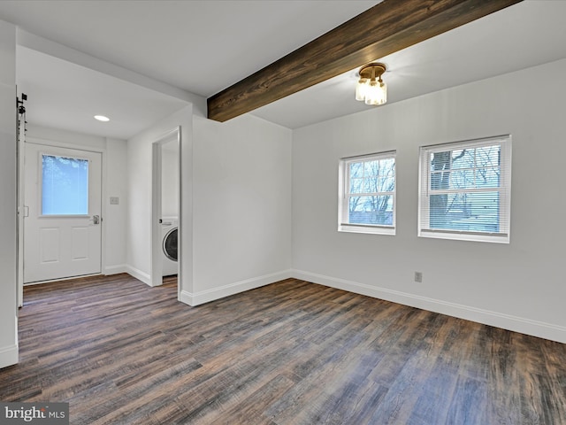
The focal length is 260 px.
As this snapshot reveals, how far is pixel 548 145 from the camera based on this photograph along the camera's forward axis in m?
2.36

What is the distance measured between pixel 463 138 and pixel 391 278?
69.6 inches

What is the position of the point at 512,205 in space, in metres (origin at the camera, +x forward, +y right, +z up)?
(2.53, 2.20, 0.06)

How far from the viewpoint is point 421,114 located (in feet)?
10.0

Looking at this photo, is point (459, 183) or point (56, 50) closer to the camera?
point (56, 50)

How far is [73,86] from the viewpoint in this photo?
2.64 meters

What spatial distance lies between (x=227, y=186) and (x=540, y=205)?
326 centimetres

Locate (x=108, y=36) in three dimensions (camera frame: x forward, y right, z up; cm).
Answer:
(206, -136, 137)

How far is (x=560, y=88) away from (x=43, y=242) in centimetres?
648

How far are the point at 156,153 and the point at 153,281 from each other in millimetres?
1890

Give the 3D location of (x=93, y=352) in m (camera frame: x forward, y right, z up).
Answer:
(2.10, -1.51, -1.12)

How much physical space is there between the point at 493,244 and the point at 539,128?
44.4 inches

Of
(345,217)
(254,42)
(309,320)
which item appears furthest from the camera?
(345,217)

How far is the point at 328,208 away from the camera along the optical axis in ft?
13.0

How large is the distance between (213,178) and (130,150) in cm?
236

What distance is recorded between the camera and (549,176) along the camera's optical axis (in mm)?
2354

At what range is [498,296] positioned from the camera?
8.48 feet

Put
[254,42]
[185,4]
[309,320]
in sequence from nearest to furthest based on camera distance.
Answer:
[185,4] → [254,42] → [309,320]

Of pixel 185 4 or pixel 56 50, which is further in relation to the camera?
pixel 56 50

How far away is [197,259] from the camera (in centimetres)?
314

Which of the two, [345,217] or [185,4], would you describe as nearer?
[185,4]

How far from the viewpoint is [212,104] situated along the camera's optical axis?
313cm

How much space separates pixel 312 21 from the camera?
6.20 feet
